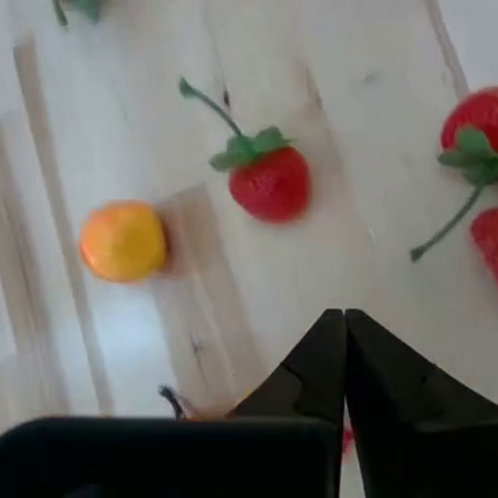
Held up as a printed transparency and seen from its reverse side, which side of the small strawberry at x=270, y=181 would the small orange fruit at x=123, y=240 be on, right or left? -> right
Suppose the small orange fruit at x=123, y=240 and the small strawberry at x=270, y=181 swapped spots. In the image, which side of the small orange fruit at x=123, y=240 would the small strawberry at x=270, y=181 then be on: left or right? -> left
